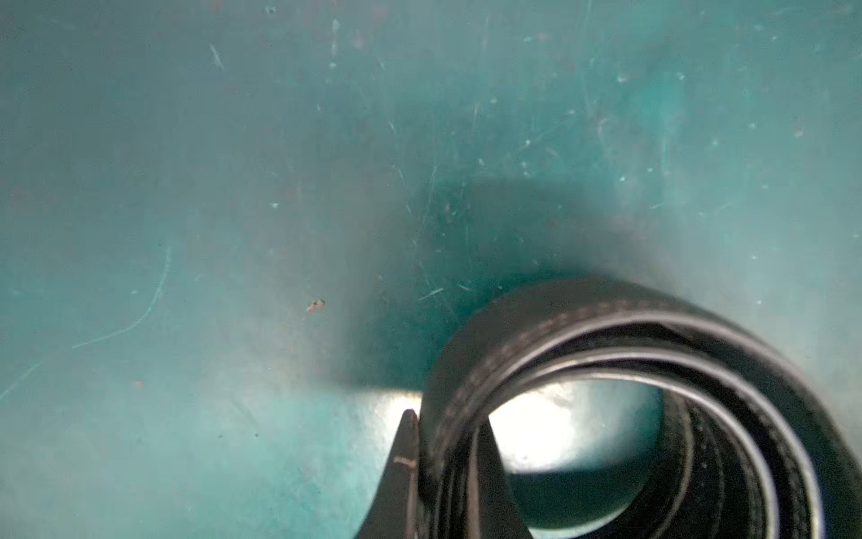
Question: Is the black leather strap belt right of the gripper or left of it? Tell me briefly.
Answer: The black leather strap belt? right.

